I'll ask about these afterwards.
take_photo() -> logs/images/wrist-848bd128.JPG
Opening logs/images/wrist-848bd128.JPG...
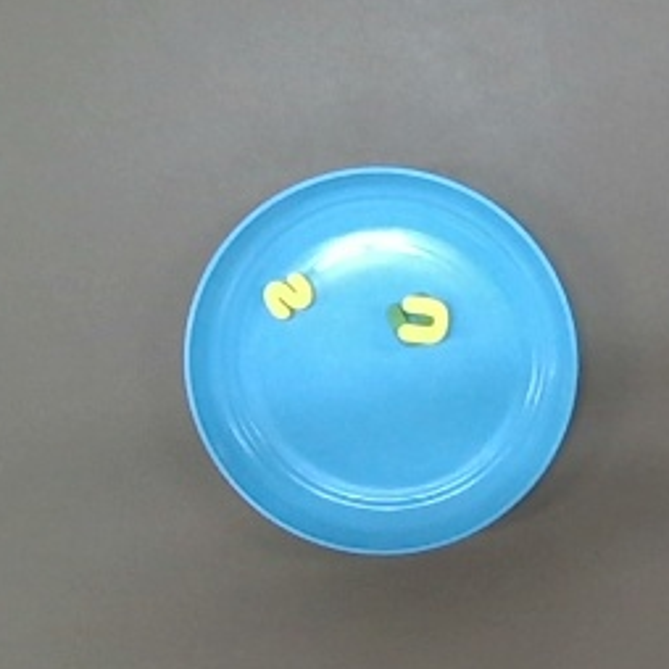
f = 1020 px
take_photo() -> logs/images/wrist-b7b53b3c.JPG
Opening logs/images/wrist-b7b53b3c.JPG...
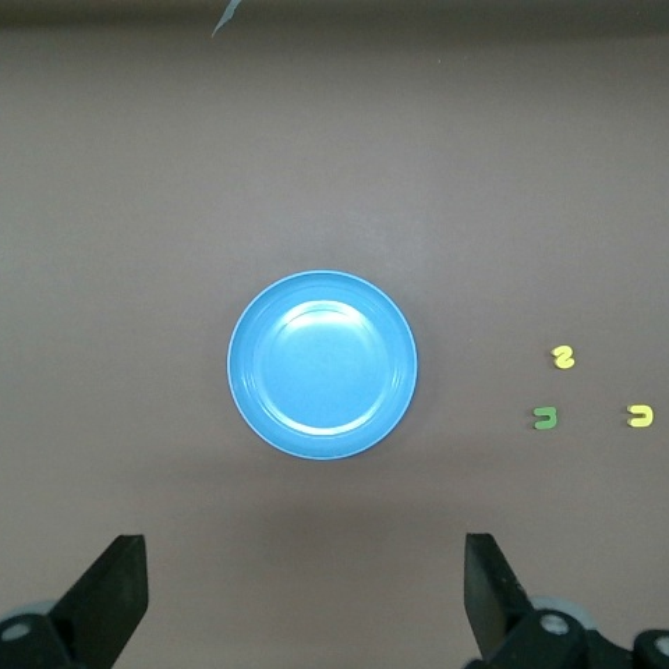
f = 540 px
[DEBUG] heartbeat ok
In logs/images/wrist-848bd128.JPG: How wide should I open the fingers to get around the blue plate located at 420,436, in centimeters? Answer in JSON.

{"estimate_cm": 19.8}

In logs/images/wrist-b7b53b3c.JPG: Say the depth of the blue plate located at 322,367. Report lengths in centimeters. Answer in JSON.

{"estimate_cm": 58.1}

